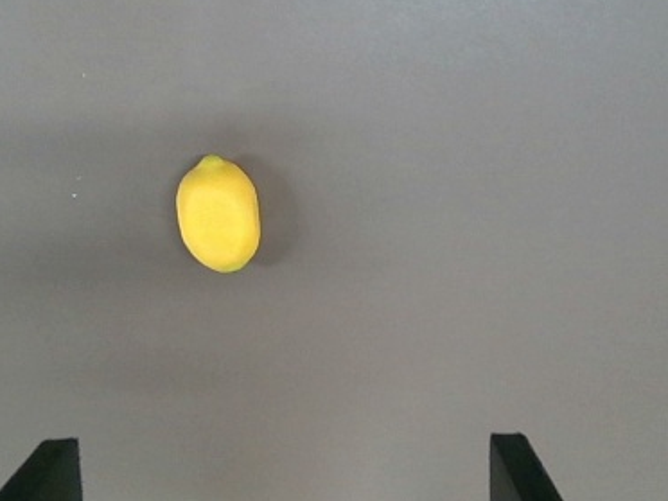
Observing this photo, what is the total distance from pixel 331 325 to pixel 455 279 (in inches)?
4.40

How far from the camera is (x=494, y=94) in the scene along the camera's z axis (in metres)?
0.539

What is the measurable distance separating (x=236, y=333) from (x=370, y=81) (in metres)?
0.240

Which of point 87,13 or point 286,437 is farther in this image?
point 286,437

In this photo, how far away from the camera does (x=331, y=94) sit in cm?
54.0

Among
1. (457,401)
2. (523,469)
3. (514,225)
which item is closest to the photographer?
(523,469)

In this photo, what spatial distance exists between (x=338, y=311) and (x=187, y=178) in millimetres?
171

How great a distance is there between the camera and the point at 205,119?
547mm

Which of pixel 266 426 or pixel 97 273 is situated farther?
pixel 266 426

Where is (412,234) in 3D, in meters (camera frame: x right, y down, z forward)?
(0.064, -0.014, 0.574)

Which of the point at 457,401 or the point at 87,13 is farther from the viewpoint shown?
the point at 457,401

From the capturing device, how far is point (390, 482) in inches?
25.30

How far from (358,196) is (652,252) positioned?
24.9 centimetres

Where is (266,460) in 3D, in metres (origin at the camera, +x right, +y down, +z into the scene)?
(-0.060, 0.187, 0.636)

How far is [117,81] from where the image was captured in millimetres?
538

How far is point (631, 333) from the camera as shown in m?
0.598

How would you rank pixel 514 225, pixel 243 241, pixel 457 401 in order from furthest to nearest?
pixel 457 401
pixel 514 225
pixel 243 241

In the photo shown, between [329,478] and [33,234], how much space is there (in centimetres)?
33.5

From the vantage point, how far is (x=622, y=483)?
64.1 cm

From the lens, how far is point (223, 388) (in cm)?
61.7

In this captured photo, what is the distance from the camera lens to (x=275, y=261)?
58.2 cm

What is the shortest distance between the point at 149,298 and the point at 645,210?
418 millimetres

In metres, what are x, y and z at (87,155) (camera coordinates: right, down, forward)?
(-0.200, -0.077, 0.556)
